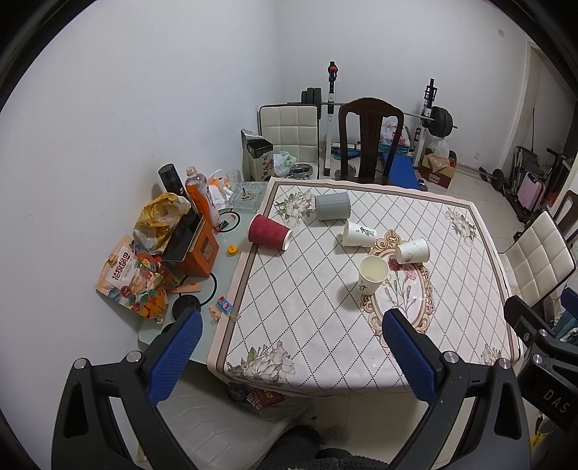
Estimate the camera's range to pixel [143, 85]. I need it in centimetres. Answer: Roughly 40.6 centimetres from the viewpoint.
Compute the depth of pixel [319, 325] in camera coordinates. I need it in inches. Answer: Looks like 20.0 inches.
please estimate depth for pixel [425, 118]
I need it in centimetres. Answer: It's about 163.3 centimetres away.
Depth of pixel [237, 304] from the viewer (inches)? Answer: About 21.8 inches.
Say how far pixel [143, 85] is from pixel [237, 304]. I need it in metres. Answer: Close to 0.692 metres.
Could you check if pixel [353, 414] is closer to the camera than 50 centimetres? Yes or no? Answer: no
